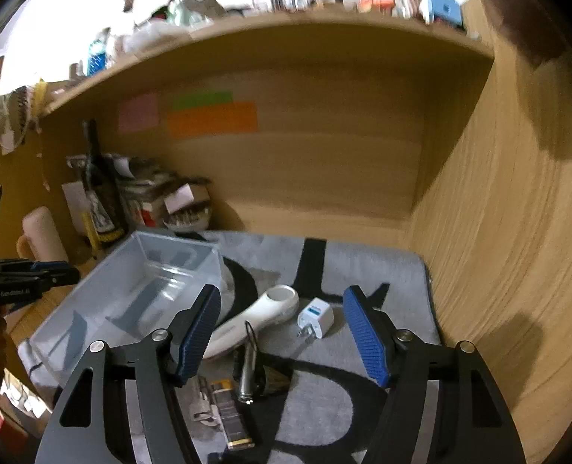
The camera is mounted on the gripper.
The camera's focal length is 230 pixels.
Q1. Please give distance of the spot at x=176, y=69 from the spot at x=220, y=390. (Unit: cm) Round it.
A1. 43 centimetres

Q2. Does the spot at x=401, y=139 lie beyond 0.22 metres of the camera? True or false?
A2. True

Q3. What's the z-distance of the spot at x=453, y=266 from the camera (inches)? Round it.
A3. 9 inches

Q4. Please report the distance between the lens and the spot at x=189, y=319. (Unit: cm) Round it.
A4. 8 centimetres

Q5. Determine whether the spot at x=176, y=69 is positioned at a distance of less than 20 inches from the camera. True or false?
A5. True

